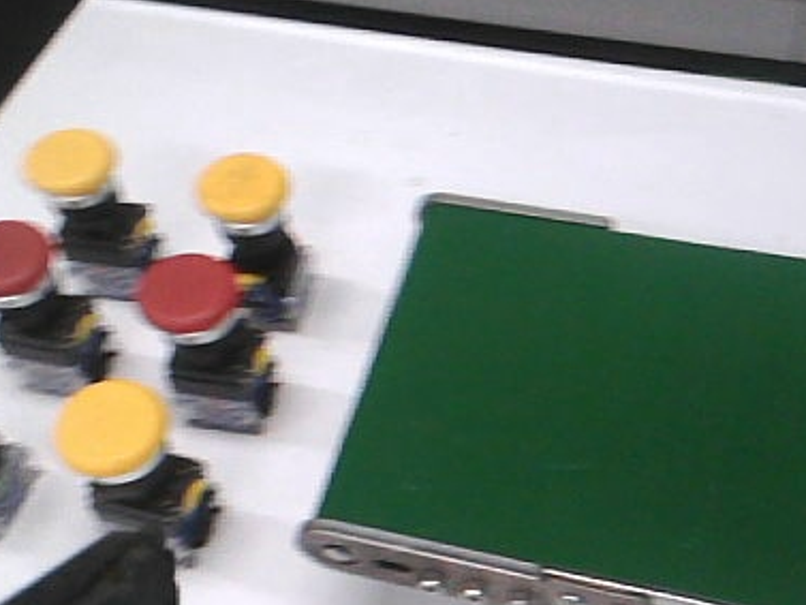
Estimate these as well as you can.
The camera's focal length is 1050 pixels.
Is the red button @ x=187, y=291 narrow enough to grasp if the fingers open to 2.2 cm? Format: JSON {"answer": false}
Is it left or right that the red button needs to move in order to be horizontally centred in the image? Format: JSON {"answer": "right"}
